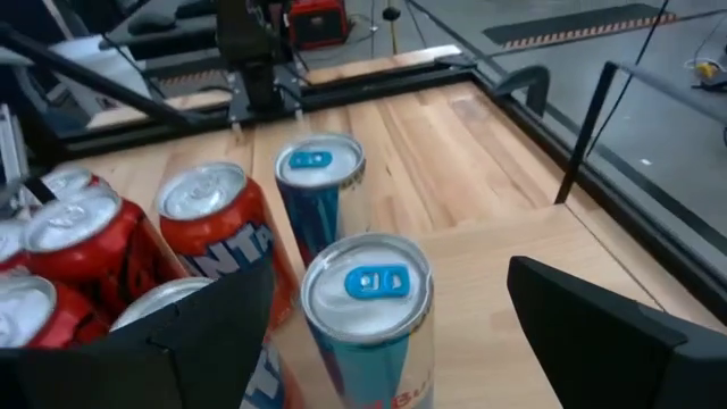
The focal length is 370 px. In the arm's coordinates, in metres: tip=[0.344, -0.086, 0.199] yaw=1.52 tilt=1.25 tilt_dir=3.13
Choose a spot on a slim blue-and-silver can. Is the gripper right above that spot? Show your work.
Slim blue-and-silver can: at (366, 312)
Going straight down, the gripper lands at: (400, 336)
Error right in the picture: about -0.012 m
Error up in the picture: about 0.007 m
Picture right, in the arm's axes = (cos(yaw), sin(yaw)) = (cos(1.52), sin(1.52)) = (0.051, 0.999)
Picture up, in the arm's axes = (-sin(yaw), cos(yaw)) = (-0.999, 0.051)
Move = error right * picture right + error up * picture up = -0.012 * (0.051, 0.999) + 0.007 * (-0.999, 0.051) = (-0.008, -0.012) m
Target = tip + move = (0.344, -0.086) + (-0.008, -0.012) = (0.336, -0.098) m
Distance to move = sqrt((-0.008)^2 + (-0.012)^2) = 0.014 m
Lined up (within 0.02 m)? 0.014 < 0.02, so yes
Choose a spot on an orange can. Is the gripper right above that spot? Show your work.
Orange can: at (216, 238)
Going straight down, the gripper lands at: (400, 336)
Error right in the picture: about -0.099 m
Error up in the picture: about 0.078 m
Picture right, in the arm's axes = (cos(yaw), sin(yaw)) = (cos(1.52), sin(1.52)) = (0.051, 0.999)
Picture up, in the arm's axes = (-sin(yaw), cos(yaw)) = (-0.999, 0.051)
Move = error right * picture right + error up * picture up = -0.099 * (0.051, 0.999) + 0.078 * (-0.999, 0.051) = (-0.083, -0.095) m
Target = tip + move = (0.344, -0.086) + (-0.083, -0.095) = (0.261, -0.181) m
Distance to move = sqrt((-0.083)^2 + (-0.095)^2) = 0.126 m
Lined up (within 0.02 m)? 0.126 >= 0.02, so no
